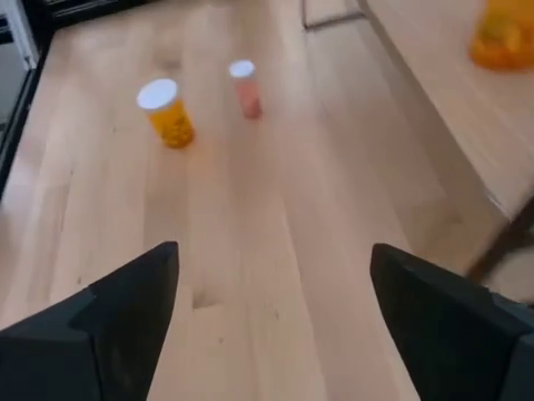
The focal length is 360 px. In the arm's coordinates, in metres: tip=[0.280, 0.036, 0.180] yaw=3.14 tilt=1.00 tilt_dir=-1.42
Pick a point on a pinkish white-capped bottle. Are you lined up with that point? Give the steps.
Pinkish white-capped bottle: pixel (240, 68)
Going straight down, the gripper lands at: (316, 376)
Gap right in the image ≈ -0.038 m
Gap up in the image ≈ 0.275 m
Image right, in the arm's axes = (cos(yaw), sin(yaw)) = (cos(3.14), sin(3.14)) = (-1.000, 0.002)
Image up, in the arm's axes = (-sin(yaw), cos(yaw)) = (-0.002, -1.000)
Move = gap right · image right + gap up · image up = -0.038 · (-1.000, 0.002) + 0.275 · (-0.002, -1.000) = (0.037, -0.275) m
Goal = tip + move = (0.280, 0.036) + (0.037, -0.275) = (0.317, -0.239) m
Distance to move = √(0.037² + (-0.275)²) = 0.277 m
Lined up (within 0.02 m)? 0.277 ≥ 0.02, so no
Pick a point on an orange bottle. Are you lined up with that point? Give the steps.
Orange bottle: pixel (523, 26)
Going straight down, the gripper lands at: (316, 376)
Gap right in the image ≈ 0.122 m
Gap up in the image ≈ 0.117 m
Image right, in the arm's axes = (cos(yaw), sin(yaw)) = (cos(3.14), sin(3.14)) = (-1.000, 0.002)
Image up, in the arm's axes = (-sin(yaw), cos(yaw)) = (-0.002, -1.000)
Move = gap right · image right + gap up · image up = 0.122 · (-1.000, 0.002) + 0.117 · (-0.002, -1.000) = (-0.122, -0.117) m
Goal = tip + move = (0.280, 0.036) + (-0.122, -0.117) = (0.158, -0.081) m
Distance to move = √((-0.122)² + (-0.117)²) = 0.169 m
Lined up (within 0.02 m)? 0.169 ≥ 0.02, so no
